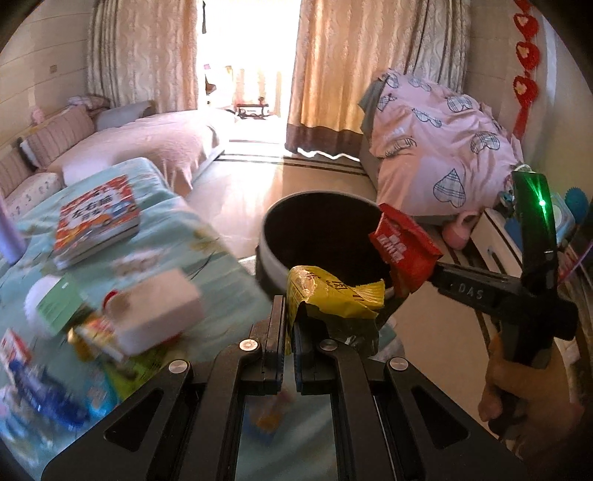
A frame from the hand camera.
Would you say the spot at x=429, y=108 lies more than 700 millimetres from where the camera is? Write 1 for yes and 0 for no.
1
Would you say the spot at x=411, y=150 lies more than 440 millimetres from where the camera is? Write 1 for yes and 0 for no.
1
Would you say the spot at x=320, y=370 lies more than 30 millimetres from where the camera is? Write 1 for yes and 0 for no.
1
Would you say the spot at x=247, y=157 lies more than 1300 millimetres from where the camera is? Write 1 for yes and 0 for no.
1
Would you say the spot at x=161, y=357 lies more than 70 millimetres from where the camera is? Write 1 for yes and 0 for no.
1
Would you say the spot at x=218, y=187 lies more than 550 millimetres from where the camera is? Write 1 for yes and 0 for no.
1
